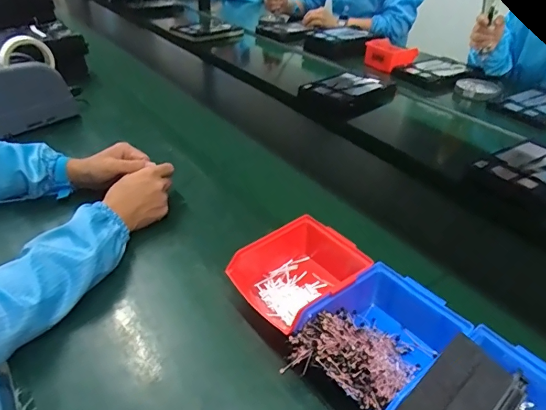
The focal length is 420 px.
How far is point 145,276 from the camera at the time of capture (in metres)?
0.562

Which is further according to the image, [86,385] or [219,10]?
[219,10]

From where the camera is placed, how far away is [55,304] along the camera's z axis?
1.549 feet

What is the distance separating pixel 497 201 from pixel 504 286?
22.2 cm

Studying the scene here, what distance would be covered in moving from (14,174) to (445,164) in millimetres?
1186

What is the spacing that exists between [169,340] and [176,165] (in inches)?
16.03

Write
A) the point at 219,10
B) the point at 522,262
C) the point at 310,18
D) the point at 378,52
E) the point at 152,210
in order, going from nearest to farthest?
the point at 152,210 < the point at 522,262 < the point at 378,52 < the point at 310,18 < the point at 219,10

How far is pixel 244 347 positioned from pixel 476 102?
0.973 m

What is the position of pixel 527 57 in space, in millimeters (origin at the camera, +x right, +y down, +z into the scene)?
(752, -434, 1234)

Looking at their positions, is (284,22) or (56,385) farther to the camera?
(284,22)

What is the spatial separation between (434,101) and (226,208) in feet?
2.601

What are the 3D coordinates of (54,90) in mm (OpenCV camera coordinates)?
(-472, -247, 902)

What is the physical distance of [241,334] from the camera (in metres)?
0.488

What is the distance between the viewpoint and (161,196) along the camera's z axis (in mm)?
630

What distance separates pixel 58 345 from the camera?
472 mm

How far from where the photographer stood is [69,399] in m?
0.415

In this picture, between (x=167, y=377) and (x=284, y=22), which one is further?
(x=284, y=22)

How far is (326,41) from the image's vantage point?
1376 millimetres

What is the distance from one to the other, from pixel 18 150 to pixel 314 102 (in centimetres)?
72.3

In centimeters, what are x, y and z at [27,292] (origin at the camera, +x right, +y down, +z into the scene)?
(-25.8, 9.2, 43.9)

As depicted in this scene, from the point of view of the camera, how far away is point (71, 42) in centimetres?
108.0

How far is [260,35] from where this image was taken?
1626 millimetres

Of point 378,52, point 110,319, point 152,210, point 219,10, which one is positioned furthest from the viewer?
point 219,10
